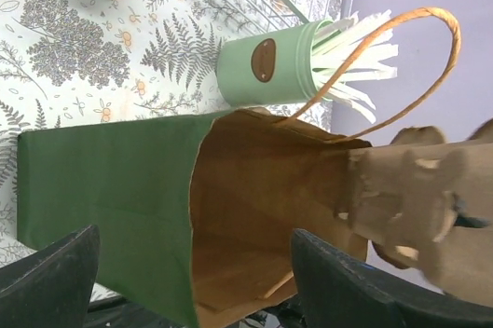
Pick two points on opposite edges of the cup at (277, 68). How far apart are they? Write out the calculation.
Actual span ≈ 9.8 cm
Edge pixels: (269, 33), (286, 103)
Apparent span = √((286 − 269)² + (103 − 33)²) = 72 px
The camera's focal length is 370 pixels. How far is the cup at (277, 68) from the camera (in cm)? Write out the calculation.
Distance = focal length × actual span / apparent span = 370 × 9.8 / 72 = 50.4 cm
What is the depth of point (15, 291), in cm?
8.2
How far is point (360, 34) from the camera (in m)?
0.478
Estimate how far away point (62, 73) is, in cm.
39.1
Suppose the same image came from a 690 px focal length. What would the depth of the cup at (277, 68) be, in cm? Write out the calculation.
Distance = focal length × actual span / apparent span = 690 × 9.8 / 72 = 93.9 cm
